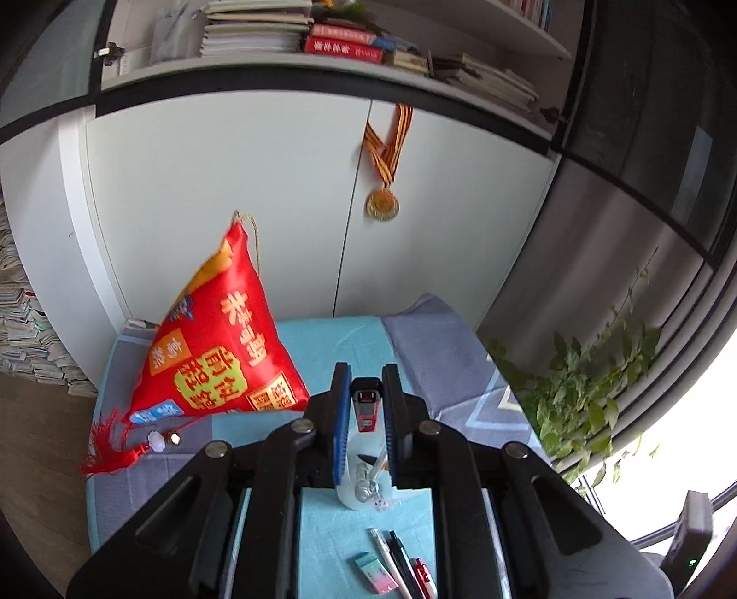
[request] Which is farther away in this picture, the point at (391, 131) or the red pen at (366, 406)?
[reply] The point at (391, 131)
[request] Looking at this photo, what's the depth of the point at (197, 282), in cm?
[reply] Roughly 21.1 centimetres
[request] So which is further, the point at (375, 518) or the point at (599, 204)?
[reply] The point at (599, 204)
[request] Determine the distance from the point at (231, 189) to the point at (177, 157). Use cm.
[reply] Roughly 11.9 centimetres
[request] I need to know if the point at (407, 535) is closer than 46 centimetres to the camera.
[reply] Yes
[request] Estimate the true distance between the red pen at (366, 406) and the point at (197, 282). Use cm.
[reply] Roughly 18.4 centimetres
